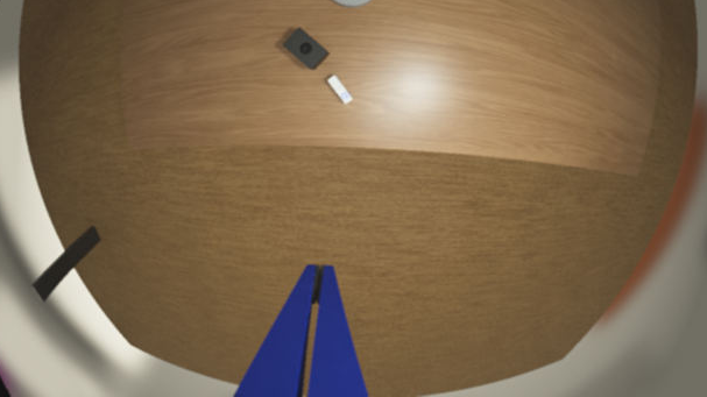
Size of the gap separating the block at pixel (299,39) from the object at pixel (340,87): 3.0 centimetres
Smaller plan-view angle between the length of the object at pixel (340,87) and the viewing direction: 38 degrees
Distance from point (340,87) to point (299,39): 10.5 centimetres
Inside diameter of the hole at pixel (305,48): 1.9 centimetres
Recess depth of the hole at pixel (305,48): 2.3 centimetres
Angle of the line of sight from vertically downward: 28 degrees
